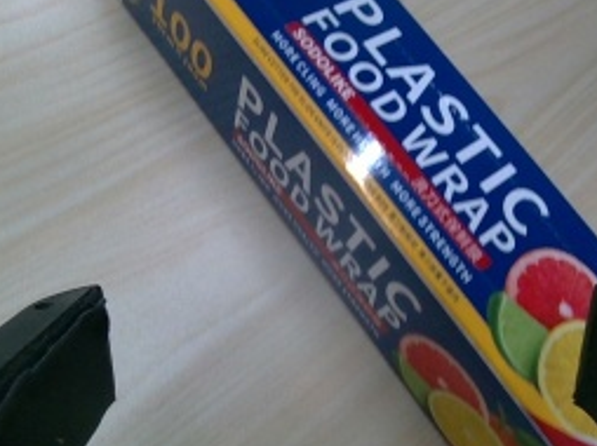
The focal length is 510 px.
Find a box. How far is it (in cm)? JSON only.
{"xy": [457, 254], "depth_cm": 13.4}
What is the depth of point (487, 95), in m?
0.218
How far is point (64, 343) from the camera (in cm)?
7.5
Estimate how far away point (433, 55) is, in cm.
15.0
